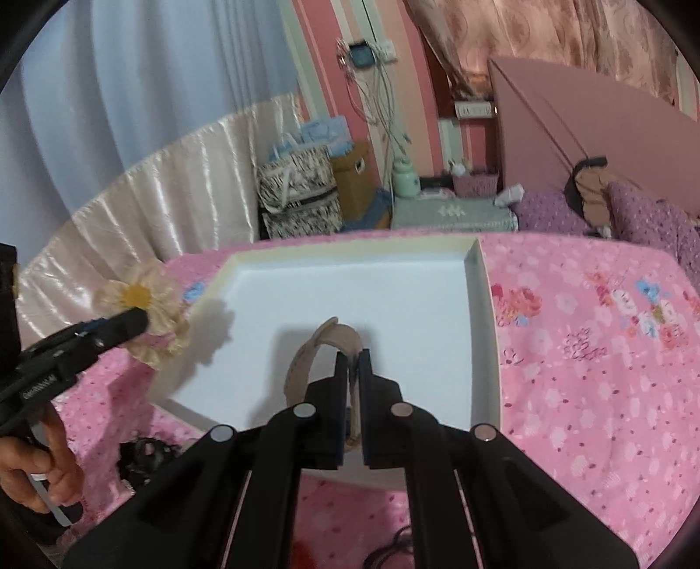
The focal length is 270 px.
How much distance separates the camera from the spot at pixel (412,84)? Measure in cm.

81 centimeters

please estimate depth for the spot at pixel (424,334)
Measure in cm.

24 centimeters

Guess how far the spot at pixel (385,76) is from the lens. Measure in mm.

806 millimeters

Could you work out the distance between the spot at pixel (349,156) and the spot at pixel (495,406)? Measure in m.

0.94 meters

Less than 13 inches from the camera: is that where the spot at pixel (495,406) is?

yes

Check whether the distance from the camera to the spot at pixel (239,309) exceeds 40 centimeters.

no

